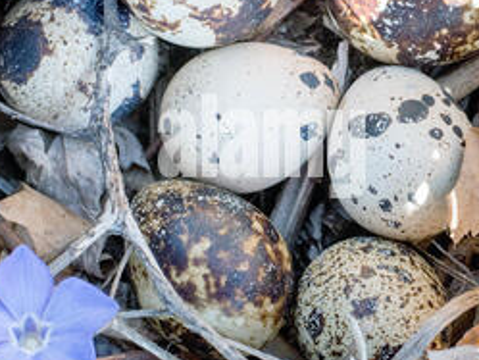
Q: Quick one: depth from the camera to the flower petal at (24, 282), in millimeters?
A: ~208 mm.
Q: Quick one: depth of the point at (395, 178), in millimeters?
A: ~254 mm.
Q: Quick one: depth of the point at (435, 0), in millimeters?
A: ~254 mm.
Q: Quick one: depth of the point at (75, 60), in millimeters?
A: ~261 mm.
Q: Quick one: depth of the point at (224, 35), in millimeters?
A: ~261 mm.
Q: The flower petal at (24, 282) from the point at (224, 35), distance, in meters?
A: ~0.075 m.
